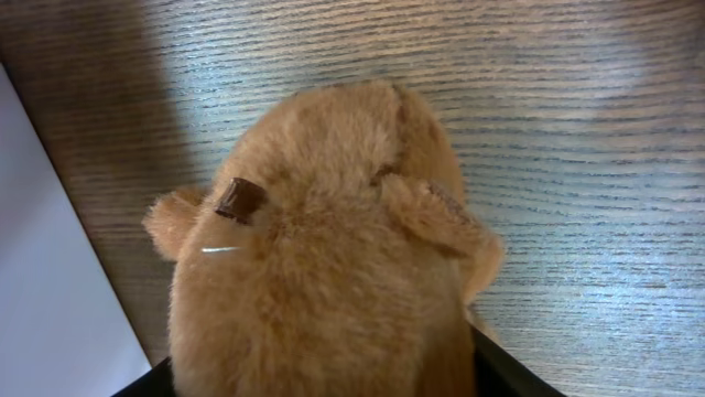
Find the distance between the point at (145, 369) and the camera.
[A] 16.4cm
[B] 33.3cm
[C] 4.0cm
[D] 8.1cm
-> A
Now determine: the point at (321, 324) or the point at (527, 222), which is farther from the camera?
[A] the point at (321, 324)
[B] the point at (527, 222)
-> B
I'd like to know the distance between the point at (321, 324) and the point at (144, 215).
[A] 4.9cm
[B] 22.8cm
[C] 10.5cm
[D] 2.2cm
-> C
